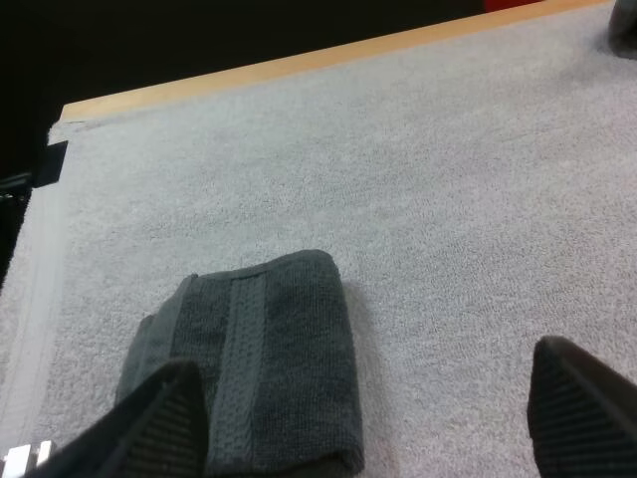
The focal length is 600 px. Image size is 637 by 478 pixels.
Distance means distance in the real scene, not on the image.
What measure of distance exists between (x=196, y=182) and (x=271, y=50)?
0.271 meters

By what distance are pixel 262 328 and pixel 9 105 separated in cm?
59.4

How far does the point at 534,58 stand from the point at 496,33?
0.222ft

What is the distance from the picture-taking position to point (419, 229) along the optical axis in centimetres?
42.8

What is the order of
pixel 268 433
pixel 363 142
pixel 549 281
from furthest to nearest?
1. pixel 363 142
2. pixel 549 281
3. pixel 268 433

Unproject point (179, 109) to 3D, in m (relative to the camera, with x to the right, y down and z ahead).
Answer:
(-0.159, -0.148, 0.642)

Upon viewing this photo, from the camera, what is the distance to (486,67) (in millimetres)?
565

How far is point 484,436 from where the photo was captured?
0.308m

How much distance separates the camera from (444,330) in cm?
36.1

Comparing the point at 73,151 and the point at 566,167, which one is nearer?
the point at 566,167

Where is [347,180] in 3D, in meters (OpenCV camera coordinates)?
(0.014, -0.056, 0.489)

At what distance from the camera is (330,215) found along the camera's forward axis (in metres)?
0.461

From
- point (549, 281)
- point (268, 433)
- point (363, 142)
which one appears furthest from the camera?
point (363, 142)

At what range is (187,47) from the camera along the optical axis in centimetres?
74.7

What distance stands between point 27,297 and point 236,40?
16.35 inches

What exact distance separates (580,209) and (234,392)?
0.838ft

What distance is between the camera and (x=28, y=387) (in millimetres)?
397

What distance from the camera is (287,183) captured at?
19.83 inches

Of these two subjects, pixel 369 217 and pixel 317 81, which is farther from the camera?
pixel 317 81

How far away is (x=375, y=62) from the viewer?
0.622m

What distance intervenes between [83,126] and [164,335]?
0.360 m

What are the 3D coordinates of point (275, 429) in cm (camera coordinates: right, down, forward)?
(-2.7, 8.8, 29.6)

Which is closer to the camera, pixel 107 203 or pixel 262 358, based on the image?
pixel 262 358
